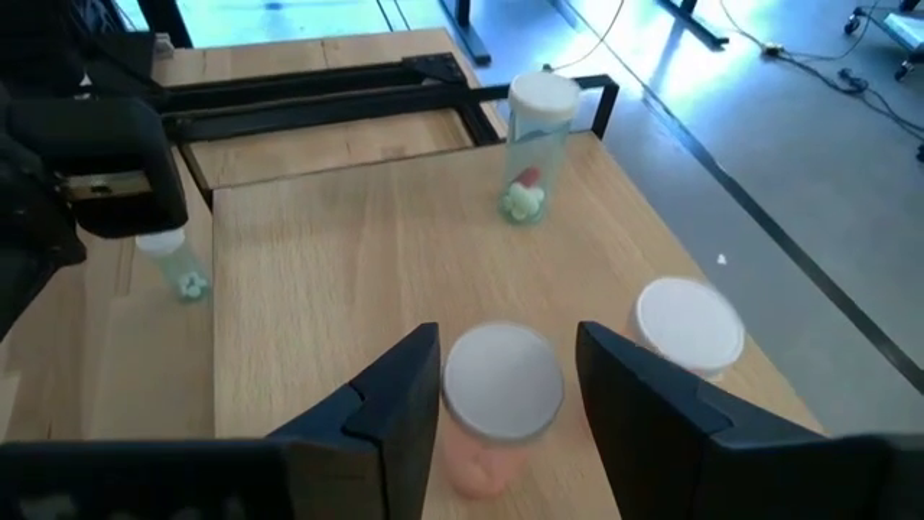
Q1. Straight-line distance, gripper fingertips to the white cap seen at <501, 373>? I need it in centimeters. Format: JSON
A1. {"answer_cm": 1}

